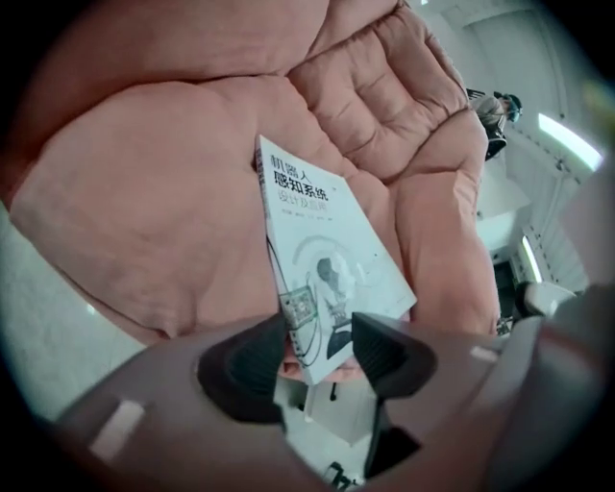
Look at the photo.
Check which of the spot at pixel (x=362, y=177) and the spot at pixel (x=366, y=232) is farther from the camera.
The spot at pixel (x=362, y=177)
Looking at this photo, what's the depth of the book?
15.2 cm
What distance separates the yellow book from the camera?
Not in the image
